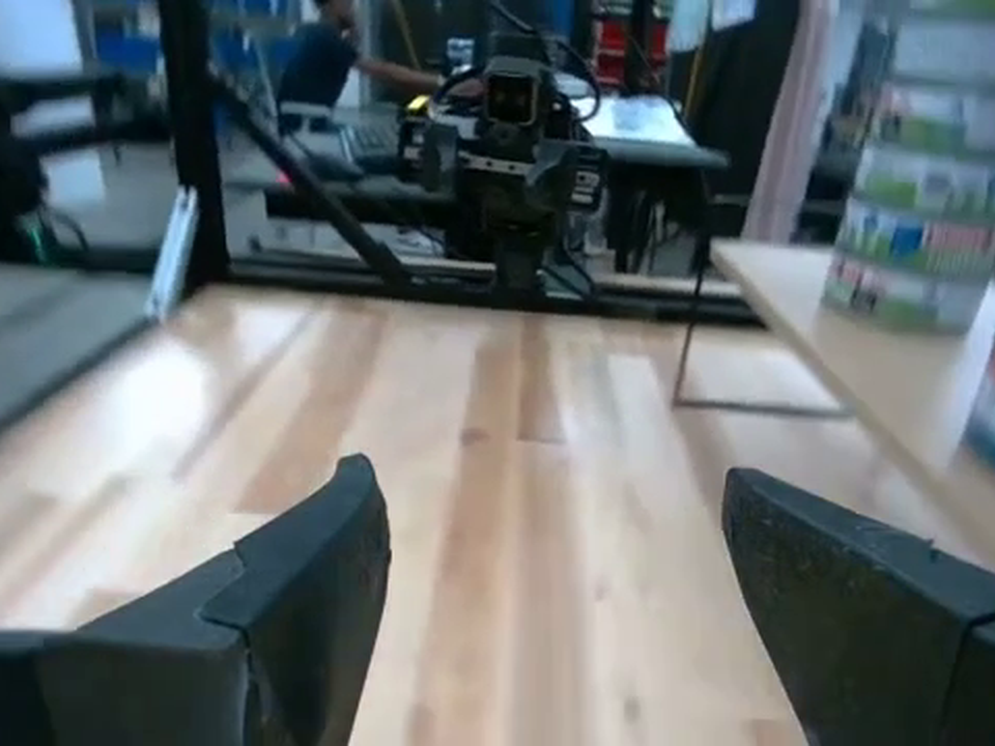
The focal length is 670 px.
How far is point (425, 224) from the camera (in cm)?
106.6
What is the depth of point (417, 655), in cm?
33.0
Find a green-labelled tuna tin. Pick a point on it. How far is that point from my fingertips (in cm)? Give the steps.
Where the fingertips would meet: at (567, 493), depth ~ 10.9 cm
Green-labelled tuna tin: at (908, 301), depth ~ 37.1 cm
Ahead = object depth - fingertip depth = 37.1 - 10.9 = 26.2 cm
Right of the fingertips ~ 21.6 cm
Down from the fingertips ~ -6.2 cm
Straight-line distance = sqrt(ahead**2 + right**2 + down**2) = sqrt(26.2**2 + 21.6**2 + (-6.2)**2) = 34.5 cm
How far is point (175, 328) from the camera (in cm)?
66.7
